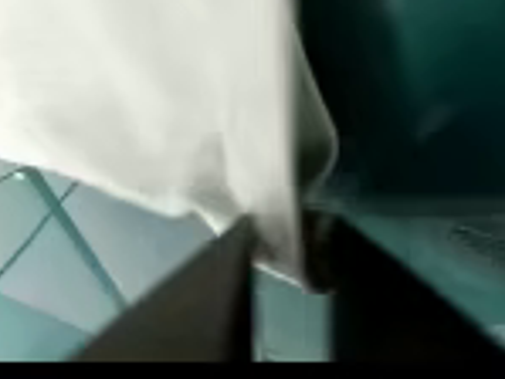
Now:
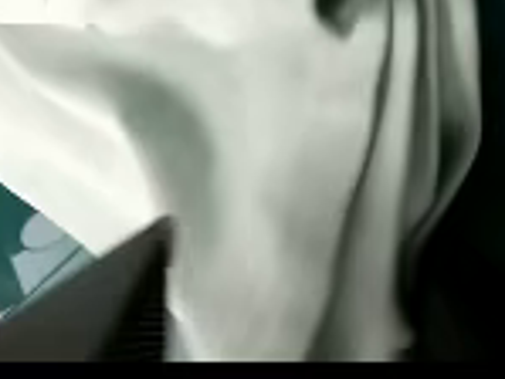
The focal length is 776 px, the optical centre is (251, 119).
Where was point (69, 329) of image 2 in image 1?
on the gripper
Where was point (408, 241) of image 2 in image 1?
moved
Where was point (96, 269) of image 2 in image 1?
on the gripper
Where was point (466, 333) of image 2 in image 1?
on the gripper
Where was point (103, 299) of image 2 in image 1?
on the gripper
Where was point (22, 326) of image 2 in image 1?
on the gripper
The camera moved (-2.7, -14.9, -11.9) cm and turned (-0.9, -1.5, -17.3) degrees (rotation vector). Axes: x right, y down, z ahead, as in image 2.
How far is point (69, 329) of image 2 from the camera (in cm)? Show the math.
In image 1: it moves with the camera, so can't triangulate
Estimated depth: about 11.4 cm
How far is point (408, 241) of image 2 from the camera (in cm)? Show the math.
In image 1: it moved, so can't triangulate
Estimated depth: about 13.9 cm
